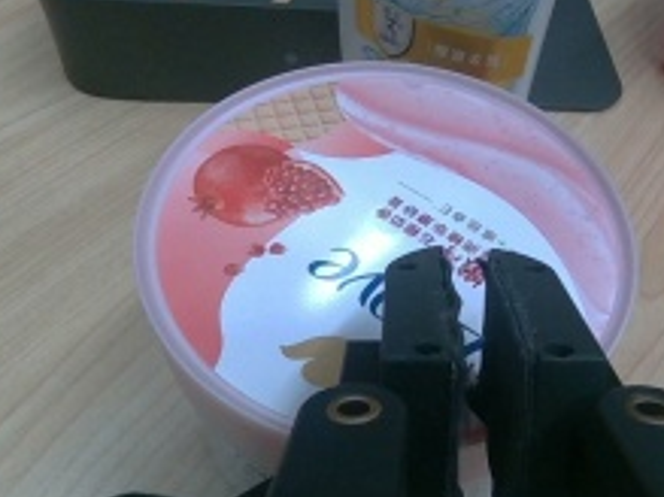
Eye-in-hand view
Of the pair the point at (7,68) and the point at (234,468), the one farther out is the point at (7,68).
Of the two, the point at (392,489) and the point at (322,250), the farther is the point at (322,250).
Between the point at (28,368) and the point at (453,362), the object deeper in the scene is the point at (28,368).
